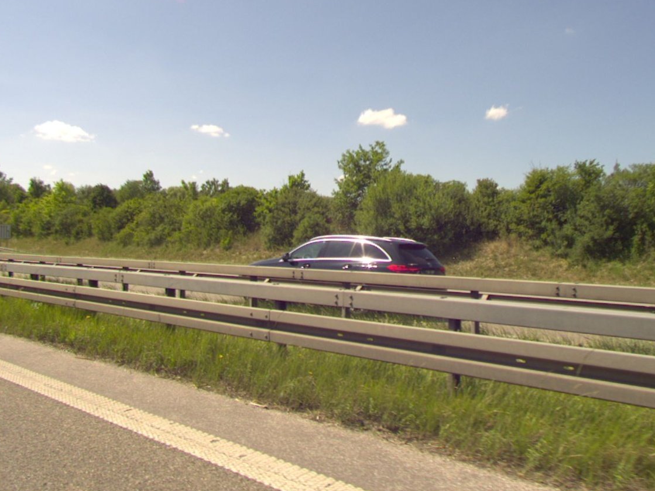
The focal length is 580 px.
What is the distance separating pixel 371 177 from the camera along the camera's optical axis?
138 ft

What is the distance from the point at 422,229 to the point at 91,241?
44.7m

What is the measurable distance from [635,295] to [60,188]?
8021 cm

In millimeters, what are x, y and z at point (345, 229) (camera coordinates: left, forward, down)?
(-1327, 44010, -1167)

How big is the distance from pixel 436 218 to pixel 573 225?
295 inches

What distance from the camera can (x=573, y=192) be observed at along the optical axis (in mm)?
31572

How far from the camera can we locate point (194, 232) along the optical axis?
2063 inches

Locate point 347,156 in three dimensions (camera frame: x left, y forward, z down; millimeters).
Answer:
(-1482, 42681, -6381)

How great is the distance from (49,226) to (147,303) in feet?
231

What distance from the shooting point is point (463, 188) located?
37.7m

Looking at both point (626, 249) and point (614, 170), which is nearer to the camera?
point (626, 249)

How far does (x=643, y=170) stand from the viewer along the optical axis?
97.7 feet

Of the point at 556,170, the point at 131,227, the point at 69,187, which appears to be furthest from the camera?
the point at 69,187

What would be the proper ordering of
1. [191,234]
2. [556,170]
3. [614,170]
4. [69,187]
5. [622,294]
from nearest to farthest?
[622,294] < [614,170] < [556,170] < [191,234] < [69,187]

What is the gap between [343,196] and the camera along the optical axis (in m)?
42.2

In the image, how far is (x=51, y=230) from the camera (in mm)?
73551

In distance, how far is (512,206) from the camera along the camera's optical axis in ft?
112

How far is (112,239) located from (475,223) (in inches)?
1584

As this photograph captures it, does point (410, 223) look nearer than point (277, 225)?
Yes

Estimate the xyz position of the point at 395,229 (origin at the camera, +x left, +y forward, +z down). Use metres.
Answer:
(-4.21, 36.03, -1.00)

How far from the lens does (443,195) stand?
3693 centimetres

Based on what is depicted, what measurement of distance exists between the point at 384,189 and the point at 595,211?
13.1 meters

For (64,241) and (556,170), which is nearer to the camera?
(556,170)
